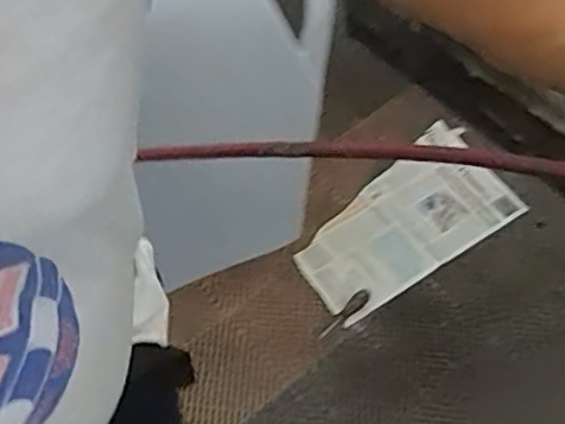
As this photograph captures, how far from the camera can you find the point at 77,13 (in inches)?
8.48

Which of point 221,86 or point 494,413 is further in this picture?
point 494,413

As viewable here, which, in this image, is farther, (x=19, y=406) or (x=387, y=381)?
(x=387, y=381)

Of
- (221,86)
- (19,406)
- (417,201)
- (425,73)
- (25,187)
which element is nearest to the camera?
(25,187)

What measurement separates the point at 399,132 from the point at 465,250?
1.213ft

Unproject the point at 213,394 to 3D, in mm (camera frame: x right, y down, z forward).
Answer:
(-142, 374, 1427)

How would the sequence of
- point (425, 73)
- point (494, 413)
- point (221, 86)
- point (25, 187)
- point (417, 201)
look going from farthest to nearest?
point (425, 73), point (417, 201), point (494, 413), point (221, 86), point (25, 187)

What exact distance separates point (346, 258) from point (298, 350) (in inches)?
9.76

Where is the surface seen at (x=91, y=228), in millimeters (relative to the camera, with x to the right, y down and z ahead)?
(-82, 7, 298)

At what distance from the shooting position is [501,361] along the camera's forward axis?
1.55 meters

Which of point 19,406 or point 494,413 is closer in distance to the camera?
point 19,406

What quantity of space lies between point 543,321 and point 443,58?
2.691 feet

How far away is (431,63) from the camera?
2.08 meters

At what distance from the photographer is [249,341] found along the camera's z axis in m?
1.50

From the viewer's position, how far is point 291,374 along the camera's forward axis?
147.9cm

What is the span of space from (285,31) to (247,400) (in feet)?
2.76

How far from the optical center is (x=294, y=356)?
4.923ft

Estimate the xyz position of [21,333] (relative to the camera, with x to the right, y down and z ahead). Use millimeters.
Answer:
(-117, 54, 308)

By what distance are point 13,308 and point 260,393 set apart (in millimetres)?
1204

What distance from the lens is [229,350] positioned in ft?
4.88

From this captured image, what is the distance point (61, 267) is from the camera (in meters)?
0.30

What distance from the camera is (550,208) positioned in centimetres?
170.1

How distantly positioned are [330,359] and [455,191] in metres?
0.53
